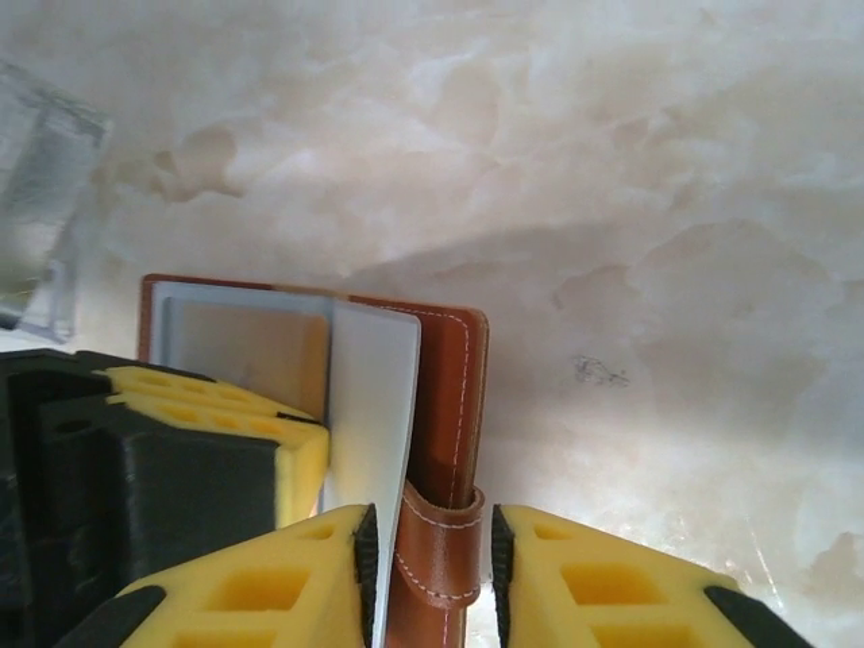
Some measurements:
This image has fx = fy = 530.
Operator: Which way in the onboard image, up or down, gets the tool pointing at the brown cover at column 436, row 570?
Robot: Down.
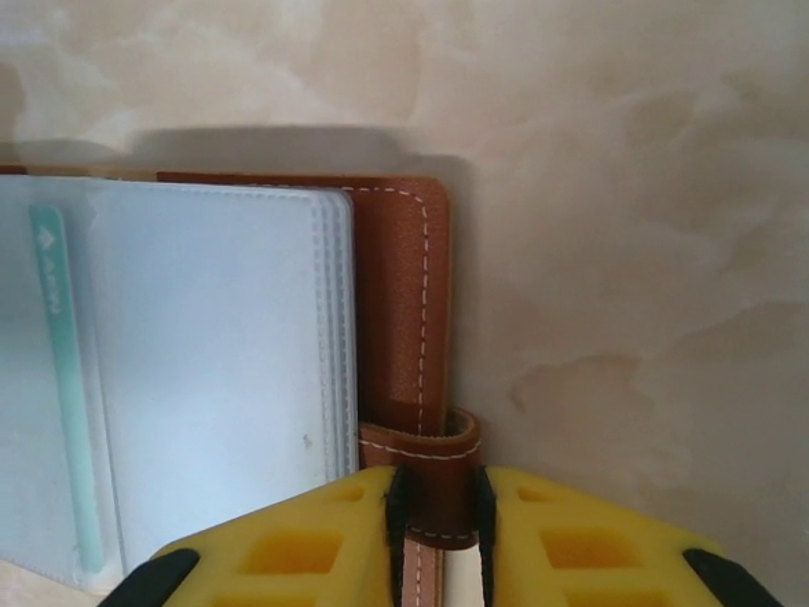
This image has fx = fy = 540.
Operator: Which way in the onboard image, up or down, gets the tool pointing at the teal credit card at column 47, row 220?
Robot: Up.
